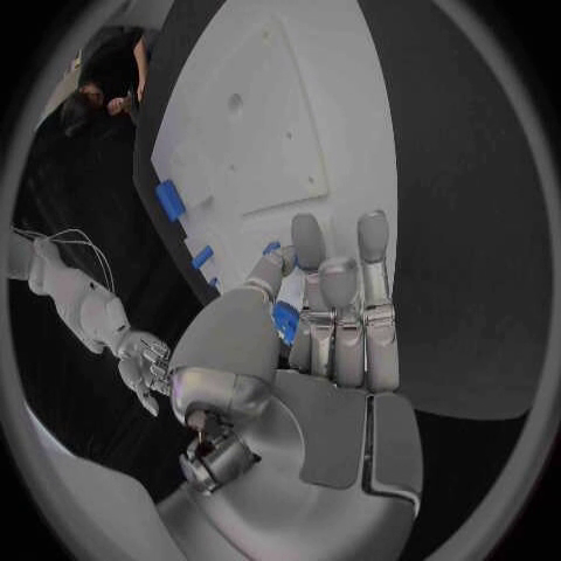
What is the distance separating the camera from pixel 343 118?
7.8cm

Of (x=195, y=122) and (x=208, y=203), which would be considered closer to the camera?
(x=195, y=122)

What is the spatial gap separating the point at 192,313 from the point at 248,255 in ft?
2.40

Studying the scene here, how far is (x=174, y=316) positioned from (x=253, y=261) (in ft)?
2.37

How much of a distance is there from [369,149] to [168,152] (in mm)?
284

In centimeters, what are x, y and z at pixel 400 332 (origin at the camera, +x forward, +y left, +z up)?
(15.4, -14.0, -4.9)

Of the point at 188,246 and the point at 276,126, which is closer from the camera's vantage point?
the point at 276,126

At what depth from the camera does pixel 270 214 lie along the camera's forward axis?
15.6 centimetres

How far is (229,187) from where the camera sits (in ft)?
0.53

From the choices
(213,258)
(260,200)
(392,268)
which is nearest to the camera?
(392,268)

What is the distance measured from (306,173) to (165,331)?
0.86m

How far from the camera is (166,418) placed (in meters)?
0.60

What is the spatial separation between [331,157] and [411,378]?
274 mm

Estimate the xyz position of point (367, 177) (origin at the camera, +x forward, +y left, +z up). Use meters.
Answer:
(0.092, -0.059, 0.058)

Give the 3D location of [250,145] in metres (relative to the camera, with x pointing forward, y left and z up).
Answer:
(0.116, 0.027, 0.093)

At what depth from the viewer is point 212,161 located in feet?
0.50

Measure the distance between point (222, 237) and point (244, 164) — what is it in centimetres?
11.9

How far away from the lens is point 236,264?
249mm

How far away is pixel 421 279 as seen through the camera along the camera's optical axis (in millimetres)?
110

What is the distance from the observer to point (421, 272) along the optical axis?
0.351 feet

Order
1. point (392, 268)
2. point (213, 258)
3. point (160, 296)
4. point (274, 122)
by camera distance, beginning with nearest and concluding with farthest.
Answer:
point (274, 122) → point (392, 268) → point (213, 258) → point (160, 296)

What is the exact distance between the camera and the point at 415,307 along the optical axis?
0.13 m

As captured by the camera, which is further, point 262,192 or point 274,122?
point 262,192
